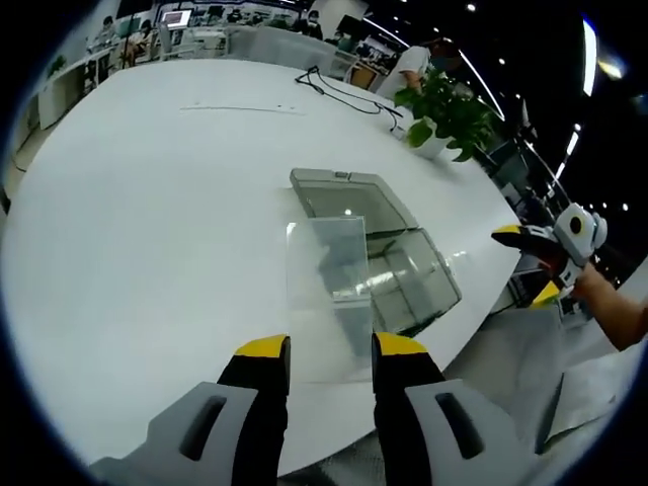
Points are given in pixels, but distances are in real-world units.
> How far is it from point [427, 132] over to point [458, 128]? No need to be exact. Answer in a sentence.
That's roughly 0.10 m.
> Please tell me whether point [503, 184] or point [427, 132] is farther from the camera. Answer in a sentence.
I'd go with point [503, 184].
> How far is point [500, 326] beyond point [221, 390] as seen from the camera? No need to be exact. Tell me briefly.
Around 0.22 m, I think.
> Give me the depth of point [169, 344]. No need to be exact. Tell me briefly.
0.13 m or so.
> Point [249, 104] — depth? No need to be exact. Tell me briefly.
Roughly 0.38 m from the viewpoint.
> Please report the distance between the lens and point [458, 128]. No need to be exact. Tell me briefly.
Close to 0.49 m.
